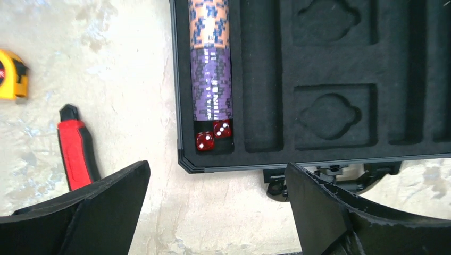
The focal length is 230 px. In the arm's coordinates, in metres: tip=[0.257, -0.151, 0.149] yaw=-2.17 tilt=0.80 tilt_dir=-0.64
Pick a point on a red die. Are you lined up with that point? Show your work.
Red die: at (204, 136)
Going straight down, the gripper lands at: (216, 146)
Offset right in the picture: about -0.013 m
Offset up in the picture: about 0.012 m
Picture right, in the arm's axes = (cos(yaw), sin(yaw)) = (cos(-2.17), sin(-2.17)) = (-0.564, -0.826)
Picture up, in the arm's axes = (-sin(yaw), cos(yaw)) = (0.826, -0.564)
Move = offset right * picture right + offset up * picture up = -0.013 * (-0.564, -0.826) + 0.012 * (0.826, -0.564) = (0.017, 0.004) m
Goal = tip + move = (0.257, -0.151) + (0.017, 0.004) = (0.274, -0.147) m
Length of the move = sqrt(0.017^2 + 0.004^2) = 0.017 m
Lined up (within 0.02 m)? 0.017 < 0.02, so yes
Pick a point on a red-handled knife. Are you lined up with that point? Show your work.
Red-handled knife: at (74, 135)
Going straight down, the gripper lands at: (216, 146)
Offset right in the picture: about -0.164 m
Offset up in the picture: about 0.010 m
Picture right, in the arm's axes = (cos(yaw), sin(yaw)) = (cos(-2.17), sin(-2.17)) = (-0.564, -0.826)
Picture up, in the arm's axes = (-sin(yaw), cos(yaw)) = (0.826, -0.564)
Move = offset right * picture right + offset up * picture up = -0.164 * (-0.564, -0.826) + 0.010 * (0.826, -0.564) = (0.101, 0.130) m
Goal = tip + move = (0.257, -0.151) + (0.101, 0.130) = (0.358, -0.021) m
Length of the move = sqrt(0.101^2 + 0.130^2) = 0.165 m
Lined up (within 0.02 m)? 0.165 >= 0.02, so no
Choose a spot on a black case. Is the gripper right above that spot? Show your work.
Black case: at (342, 64)
Going straight down, the gripper lands at: (216, 146)
Offset right in the picture: about 0.129 m
Offset up in the picture: about 0.089 m
Picture right, in the arm's axes = (cos(yaw), sin(yaw)) = (cos(-2.17), sin(-2.17)) = (-0.564, -0.826)
Picture up, in the arm's axes = (-sin(yaw), cos(yaw)) = (0.826, -0.564)
Move = offset right * picture right + offset up * picture up = 0.129 * (-0.564, -0.826) + 0.089 * (0.826, -0.564) = (0.001, -0.157) m
Goal = tip + move = (0.257, -0.151) + (0.001, -0.157) = (0.258, -0.308) m
Length of the move = sqrt(0.001^2 + (-0.157)^2) = 0.157 m
Lined up (within 0.02 m)? 0.157 >= 0.02, so no
